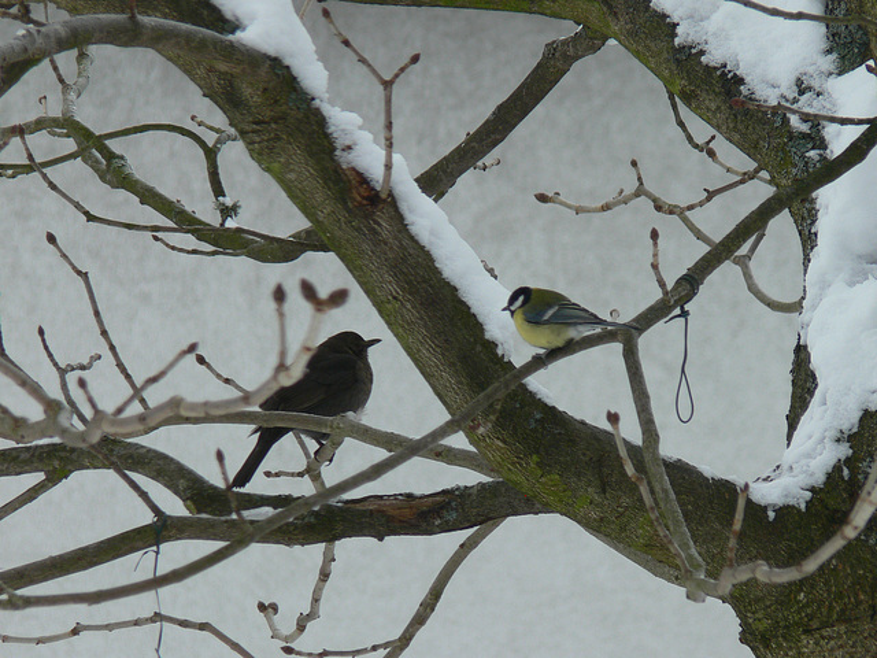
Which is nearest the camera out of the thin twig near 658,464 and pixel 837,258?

It's the thin twig near 658,464.

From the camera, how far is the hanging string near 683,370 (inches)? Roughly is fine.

I'd estimate 55 in.

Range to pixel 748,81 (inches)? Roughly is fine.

The camera is 63 in from pixel 748,81.

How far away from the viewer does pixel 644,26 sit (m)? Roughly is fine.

Looks like 1.66 m.

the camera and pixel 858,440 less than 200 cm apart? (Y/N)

Y

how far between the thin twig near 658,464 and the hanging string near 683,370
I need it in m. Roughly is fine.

About 0.19 m.

